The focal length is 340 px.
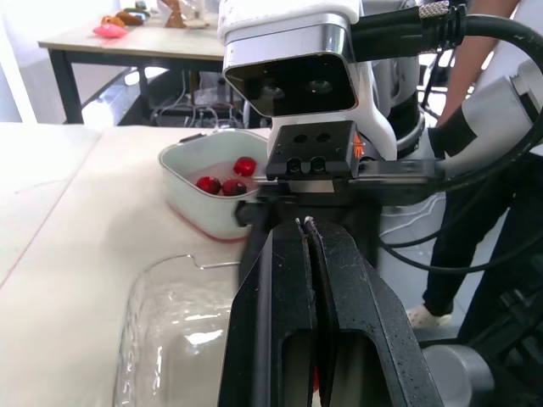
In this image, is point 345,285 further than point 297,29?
No

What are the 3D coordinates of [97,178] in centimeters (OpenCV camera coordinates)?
(-25.8, -3.7, 49.1)

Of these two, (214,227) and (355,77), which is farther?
(214,227)

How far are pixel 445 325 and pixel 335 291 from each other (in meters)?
1.266

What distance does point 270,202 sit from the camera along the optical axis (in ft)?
0.515

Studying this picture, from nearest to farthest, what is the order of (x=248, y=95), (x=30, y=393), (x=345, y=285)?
(x=345, y=285) → (x=248, y=95) → (x=30, y=393)

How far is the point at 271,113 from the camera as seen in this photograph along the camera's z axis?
141mm

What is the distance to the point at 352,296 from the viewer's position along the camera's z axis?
0.061 m

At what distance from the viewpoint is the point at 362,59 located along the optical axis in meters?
0.118

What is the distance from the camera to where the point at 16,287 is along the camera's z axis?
0.323 meters

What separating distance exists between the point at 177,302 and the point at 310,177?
234 mm

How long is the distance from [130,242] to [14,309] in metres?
0.122

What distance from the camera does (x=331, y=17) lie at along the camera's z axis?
100 millimetres

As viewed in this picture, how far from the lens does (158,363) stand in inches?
10.72

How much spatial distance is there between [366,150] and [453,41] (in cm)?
6.2

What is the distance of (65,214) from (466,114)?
0.458 metres

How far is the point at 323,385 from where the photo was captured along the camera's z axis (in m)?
0.063

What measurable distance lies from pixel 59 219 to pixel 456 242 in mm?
933

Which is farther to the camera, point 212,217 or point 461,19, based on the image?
point 212,217

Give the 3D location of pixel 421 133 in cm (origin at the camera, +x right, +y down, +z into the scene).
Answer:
(13.4, -6.2, 29.6)

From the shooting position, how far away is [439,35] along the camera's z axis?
104mm

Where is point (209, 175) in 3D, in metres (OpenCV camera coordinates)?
(-0.088, -0.040, 0.474)

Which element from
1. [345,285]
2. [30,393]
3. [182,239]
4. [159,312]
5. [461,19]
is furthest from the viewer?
[182,239]
